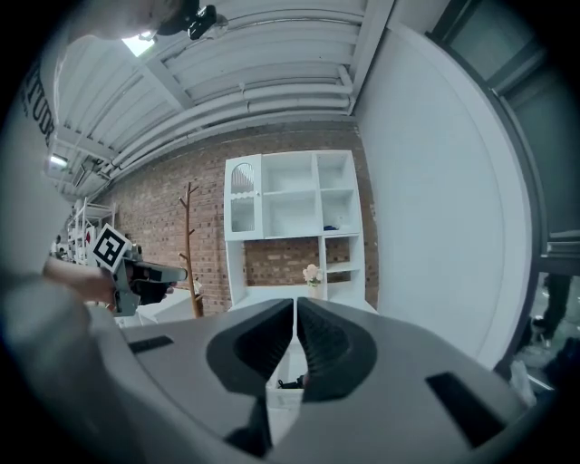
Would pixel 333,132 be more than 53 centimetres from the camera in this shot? Yes.
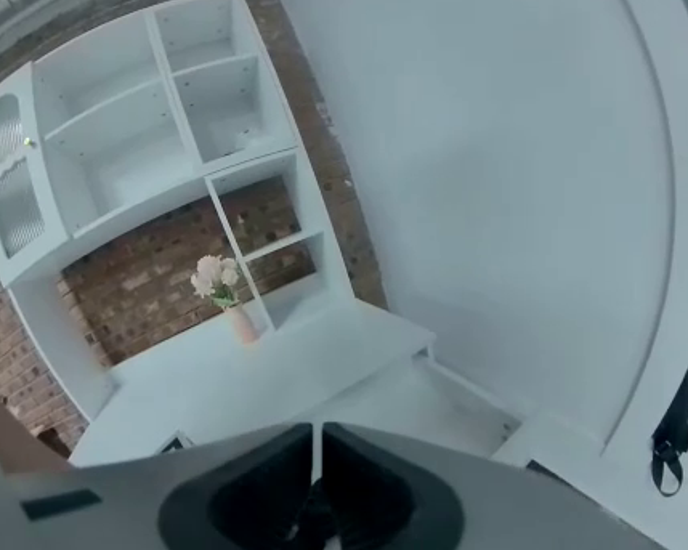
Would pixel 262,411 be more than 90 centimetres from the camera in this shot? No.
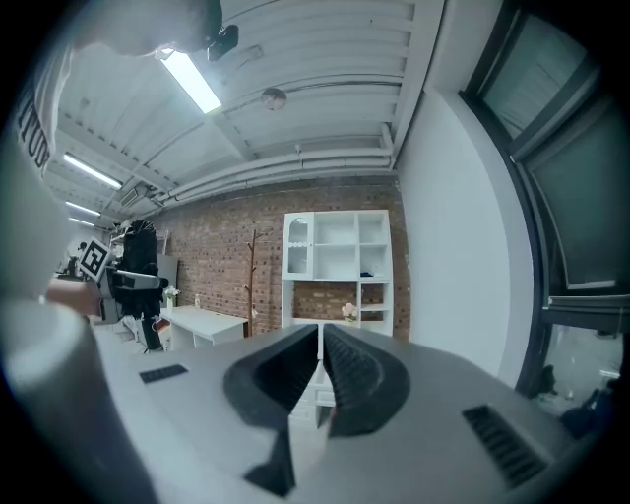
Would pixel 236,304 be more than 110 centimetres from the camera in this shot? Yes.
